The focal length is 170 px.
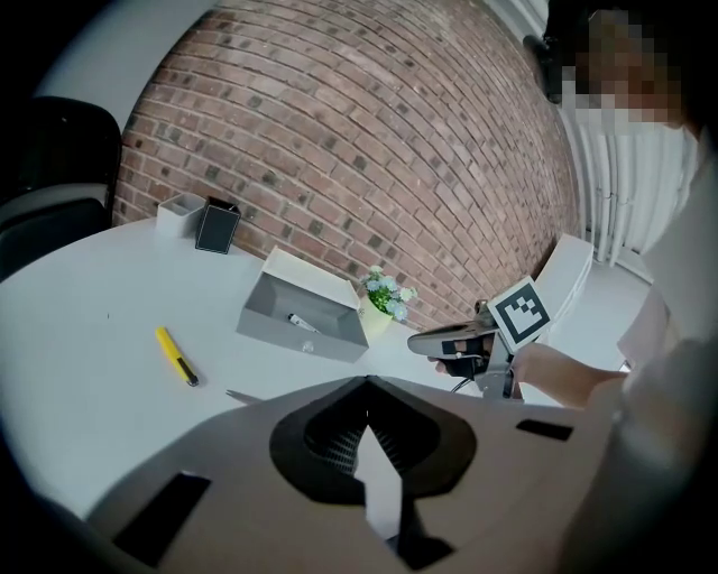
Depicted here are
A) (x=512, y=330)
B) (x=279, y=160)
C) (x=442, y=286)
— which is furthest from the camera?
(x=442, y=286)

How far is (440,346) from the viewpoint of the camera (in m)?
0.208

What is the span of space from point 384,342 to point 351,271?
0.872 ft

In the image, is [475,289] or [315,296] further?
[475,289]

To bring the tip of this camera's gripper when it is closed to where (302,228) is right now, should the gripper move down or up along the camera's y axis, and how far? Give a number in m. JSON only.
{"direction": "up", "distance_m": 0.243}

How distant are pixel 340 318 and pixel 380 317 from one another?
12.3cm

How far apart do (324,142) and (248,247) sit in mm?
387

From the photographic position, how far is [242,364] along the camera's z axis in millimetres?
200

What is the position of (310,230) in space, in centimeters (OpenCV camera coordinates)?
(-15.9, -18.4, 49.6)

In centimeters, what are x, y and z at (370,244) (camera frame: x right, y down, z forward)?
(3.1, -15.4, 56.8)

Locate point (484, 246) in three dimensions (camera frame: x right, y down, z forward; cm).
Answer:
(58.4, -20.9, 69.3)

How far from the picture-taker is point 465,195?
1.814 ft

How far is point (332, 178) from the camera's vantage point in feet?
1.445

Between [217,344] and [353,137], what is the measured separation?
0.590 meters

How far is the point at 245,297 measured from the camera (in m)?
0.310

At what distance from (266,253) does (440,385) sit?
27.25 inches

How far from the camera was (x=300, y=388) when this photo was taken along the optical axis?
0.741 feet

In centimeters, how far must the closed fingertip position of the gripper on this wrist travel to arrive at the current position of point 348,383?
2.3

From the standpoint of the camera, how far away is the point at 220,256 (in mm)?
357

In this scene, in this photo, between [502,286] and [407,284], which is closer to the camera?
[407,284]

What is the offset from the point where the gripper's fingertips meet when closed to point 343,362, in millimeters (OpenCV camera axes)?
(-45, 98, 222)

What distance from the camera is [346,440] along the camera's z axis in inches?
2.95

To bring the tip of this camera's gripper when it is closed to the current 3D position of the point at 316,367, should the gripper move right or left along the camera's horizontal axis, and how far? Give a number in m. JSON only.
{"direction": "left", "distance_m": 0.088}

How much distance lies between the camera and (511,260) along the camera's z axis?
794 mm

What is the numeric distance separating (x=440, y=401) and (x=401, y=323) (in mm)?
738

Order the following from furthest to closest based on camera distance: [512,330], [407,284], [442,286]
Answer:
1. [442,286]
2. [407,284]
3. [512,330]

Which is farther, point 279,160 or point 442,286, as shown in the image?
point 442,286
